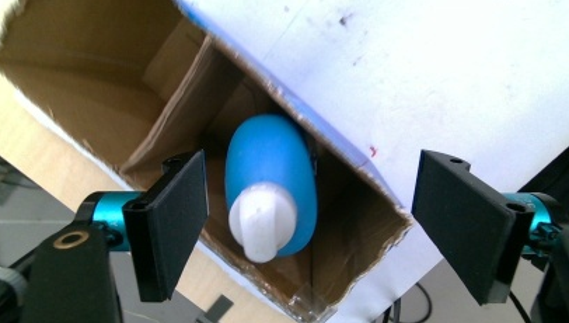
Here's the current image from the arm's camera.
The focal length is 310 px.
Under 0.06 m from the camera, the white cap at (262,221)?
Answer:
no
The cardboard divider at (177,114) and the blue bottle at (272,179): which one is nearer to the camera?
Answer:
the blue bottle
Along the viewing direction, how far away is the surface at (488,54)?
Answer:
about 29.8 cm
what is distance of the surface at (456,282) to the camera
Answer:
about 110.2 cm
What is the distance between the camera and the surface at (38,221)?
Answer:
about 122.3 cm
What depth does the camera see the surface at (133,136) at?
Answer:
about 22.5 cm
